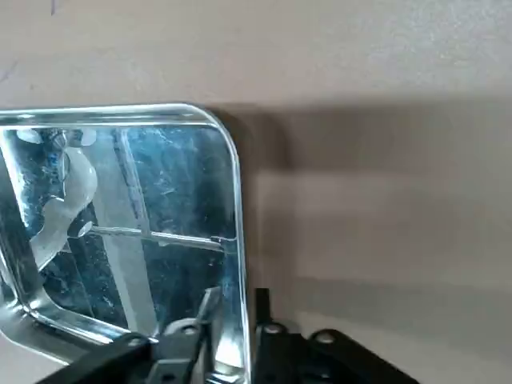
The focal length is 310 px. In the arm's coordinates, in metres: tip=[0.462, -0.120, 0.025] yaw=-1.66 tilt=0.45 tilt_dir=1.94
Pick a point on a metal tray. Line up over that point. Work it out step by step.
Metal tray: pixel (122, 202)
Where the gripper would land: (257, 279)
Offset right in the picture: about -0.092 m
Offset up in the picture: about 0.035 m
Picture right, in the arm's axes = (cos(yaw), sin(yaw)) = (cos(-1.66), sin(-1.66)) = (-0.089, -0.996)
Picture up, in the arm's axes = (-sin(yaw), cos(yaw)) = (0.996, -0.089)
Move = offset right * picture right + offset up * picture up = -0.092 * (-0.089, -0.996) + 0.035 * (0.996, -0.089) = (0.043, 0.089) m
New position = tip + move = (0.462, -0.120) + (0.043, 0.089) = (0.505, -0.031) m
Length of the move = sqrt(0.043^2 + 0.089^2) = 0.099 m
Lined up already (within 0.02 m)? 0.099 >= 0.02, so no
